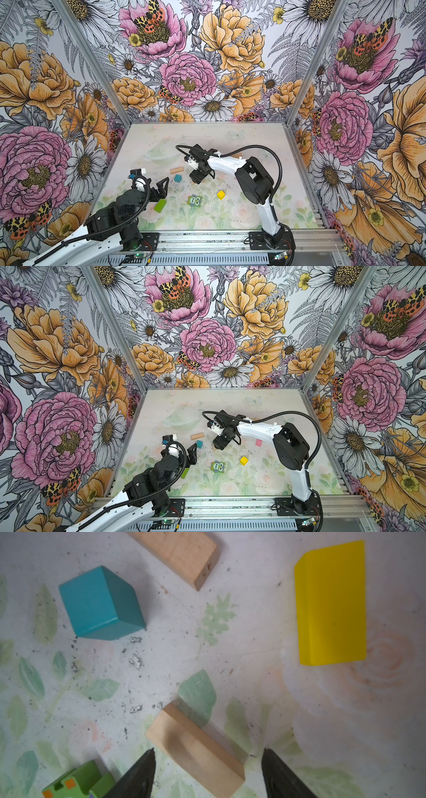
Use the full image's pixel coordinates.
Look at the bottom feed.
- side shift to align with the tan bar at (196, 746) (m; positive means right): -0.008
